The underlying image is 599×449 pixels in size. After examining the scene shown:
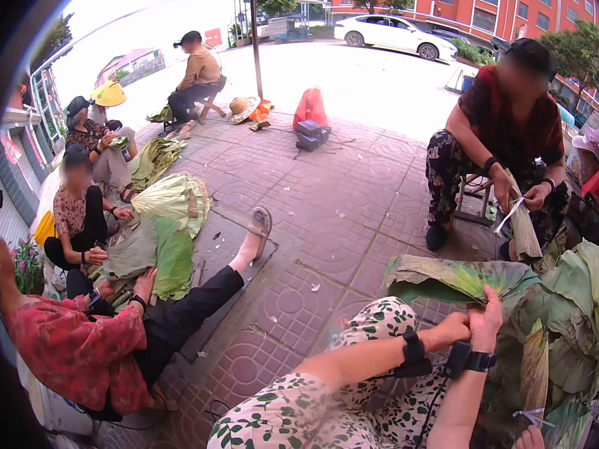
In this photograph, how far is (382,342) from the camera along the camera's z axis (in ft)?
1.05

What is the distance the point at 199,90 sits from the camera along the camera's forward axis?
1.97m

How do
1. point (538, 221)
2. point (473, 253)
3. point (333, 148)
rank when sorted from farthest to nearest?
point (333, 148)
point (473, 253)
point (538, 221)

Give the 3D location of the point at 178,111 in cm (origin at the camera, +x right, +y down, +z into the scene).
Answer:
(-134.4, -120.3, 202.2)

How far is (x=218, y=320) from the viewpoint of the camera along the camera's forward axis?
0.82m

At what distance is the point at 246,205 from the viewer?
1.20 metres

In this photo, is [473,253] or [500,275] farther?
[473,253]

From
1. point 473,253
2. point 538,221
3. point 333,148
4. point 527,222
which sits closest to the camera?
point 527,222

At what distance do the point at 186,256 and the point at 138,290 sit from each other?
22.9 centimetres

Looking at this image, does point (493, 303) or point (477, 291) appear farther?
point (477, 291)

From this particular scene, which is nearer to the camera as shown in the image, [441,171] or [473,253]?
[441,171]

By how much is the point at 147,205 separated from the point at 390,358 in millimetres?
1218

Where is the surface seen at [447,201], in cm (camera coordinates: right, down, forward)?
(62.0, -10.8, 83.2)

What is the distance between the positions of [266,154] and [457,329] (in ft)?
4.89

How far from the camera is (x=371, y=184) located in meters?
1.25

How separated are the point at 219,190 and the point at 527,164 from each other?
163.1cm

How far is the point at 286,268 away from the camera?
0.94 metres

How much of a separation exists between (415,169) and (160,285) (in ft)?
5.01

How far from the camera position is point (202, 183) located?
1.33 metres

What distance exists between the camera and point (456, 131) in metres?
0.63

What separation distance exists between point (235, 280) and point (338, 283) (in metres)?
0.39

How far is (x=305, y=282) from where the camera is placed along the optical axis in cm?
88.7

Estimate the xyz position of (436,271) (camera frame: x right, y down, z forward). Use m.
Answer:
(0.294, 0.101, 0.430)
